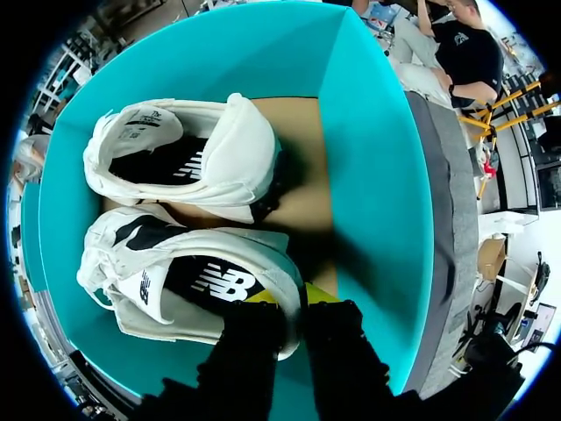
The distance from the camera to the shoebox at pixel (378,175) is 9.9cm.
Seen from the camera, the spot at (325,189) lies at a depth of 19.6cm.
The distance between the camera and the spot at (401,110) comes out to 6.5cm.
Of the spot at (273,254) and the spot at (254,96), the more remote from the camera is the spot at (254,96).
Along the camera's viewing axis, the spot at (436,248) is 21.3cm out.
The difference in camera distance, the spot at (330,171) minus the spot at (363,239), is 5.9cm.
